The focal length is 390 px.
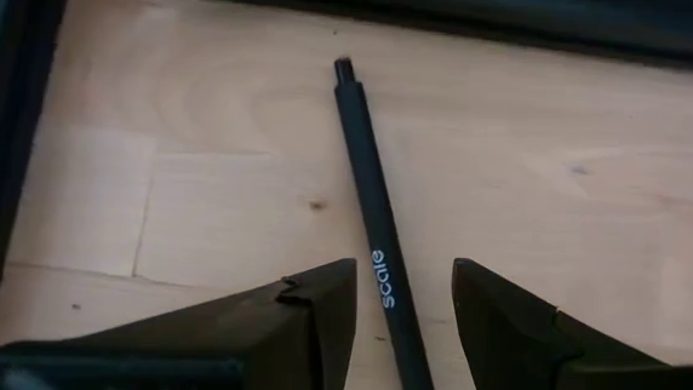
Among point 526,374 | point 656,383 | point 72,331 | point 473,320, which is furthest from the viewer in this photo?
point 72,331

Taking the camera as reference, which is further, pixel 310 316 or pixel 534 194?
pixel 534 194

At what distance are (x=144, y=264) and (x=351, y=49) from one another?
9.8 centimetres

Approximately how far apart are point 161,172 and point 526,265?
124 millimetres

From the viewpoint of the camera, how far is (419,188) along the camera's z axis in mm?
131

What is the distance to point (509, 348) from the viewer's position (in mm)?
72

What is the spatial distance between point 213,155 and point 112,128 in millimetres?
34

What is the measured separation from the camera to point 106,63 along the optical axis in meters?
0.131

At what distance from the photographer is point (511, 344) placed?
0.232ft

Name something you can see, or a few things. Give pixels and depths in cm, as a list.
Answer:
- black pen (365, 193): 12.6 cm

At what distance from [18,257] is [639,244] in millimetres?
203

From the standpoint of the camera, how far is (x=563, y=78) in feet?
0.454

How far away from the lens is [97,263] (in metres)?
0.122

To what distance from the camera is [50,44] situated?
12.9 centimetres

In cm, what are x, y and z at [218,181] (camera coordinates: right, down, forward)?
(-4.1, -0.4, 12.8)

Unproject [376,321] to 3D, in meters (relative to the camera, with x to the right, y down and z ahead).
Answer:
(0.010, 0.041, 0.124)

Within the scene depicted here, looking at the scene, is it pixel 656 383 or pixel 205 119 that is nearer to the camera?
pixel 656 383

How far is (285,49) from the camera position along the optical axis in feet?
0.441
